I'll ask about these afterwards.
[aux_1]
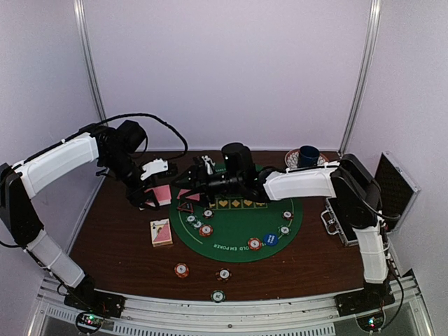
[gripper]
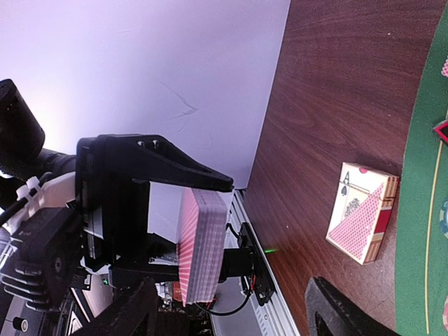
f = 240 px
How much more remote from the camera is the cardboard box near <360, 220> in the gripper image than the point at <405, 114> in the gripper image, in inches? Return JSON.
{"answer_in": 1.1}
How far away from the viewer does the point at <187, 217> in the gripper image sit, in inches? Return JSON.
{"answer_in": 5.6}
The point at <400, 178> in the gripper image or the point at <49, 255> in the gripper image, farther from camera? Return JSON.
{"answer": "point at <400, 178> in the gripper image"}
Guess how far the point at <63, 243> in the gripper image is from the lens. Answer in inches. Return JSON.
{"answer_in": 3.5}
